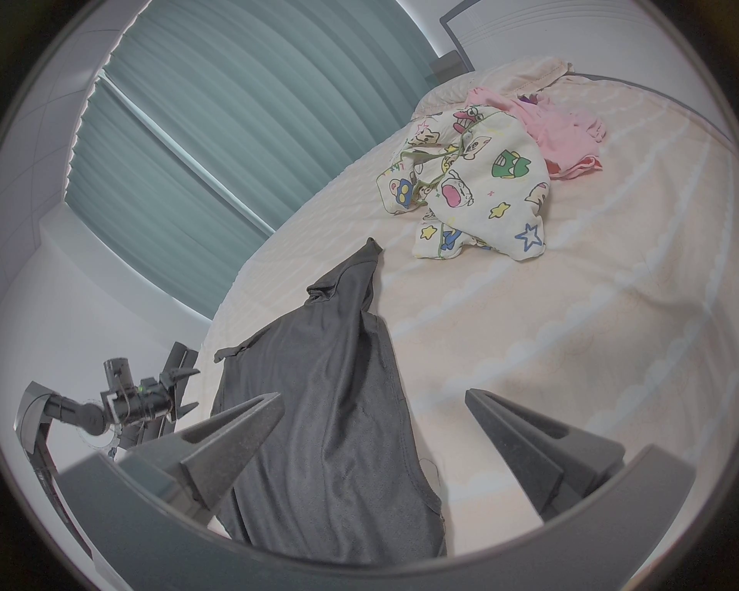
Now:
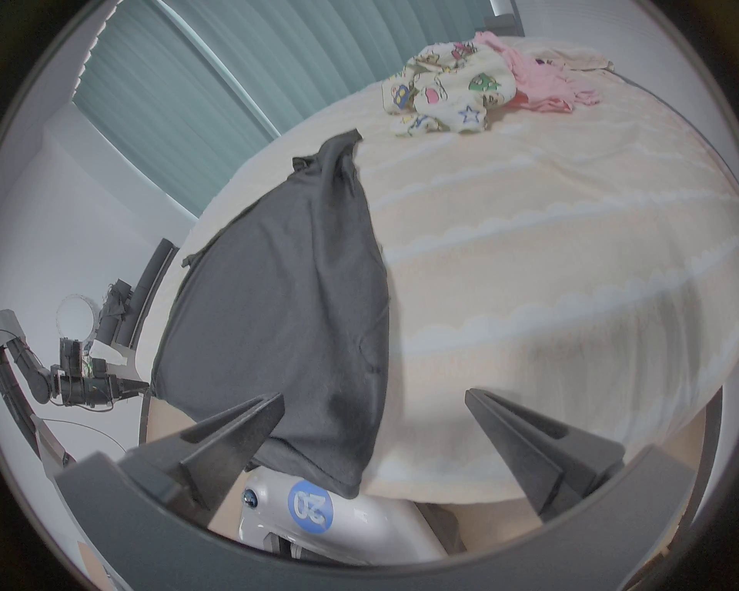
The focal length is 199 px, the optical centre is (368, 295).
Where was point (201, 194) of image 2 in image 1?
[207, 295]
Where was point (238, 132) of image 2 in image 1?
[233, 233]
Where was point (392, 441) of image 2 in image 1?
out of view
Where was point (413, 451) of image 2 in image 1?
out of view
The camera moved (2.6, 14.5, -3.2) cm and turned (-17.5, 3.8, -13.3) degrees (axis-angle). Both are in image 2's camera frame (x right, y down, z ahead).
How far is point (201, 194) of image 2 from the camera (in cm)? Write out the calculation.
In image 1: (207, 295)
Lens distortion: too large to triangulate
Estimated depth ≈ 165.0 cm
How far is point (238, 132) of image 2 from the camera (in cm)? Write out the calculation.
In image 1: (233, 233)
Lens distortion: too large to triangulate
Estimated depth ≈ 116.6 cm
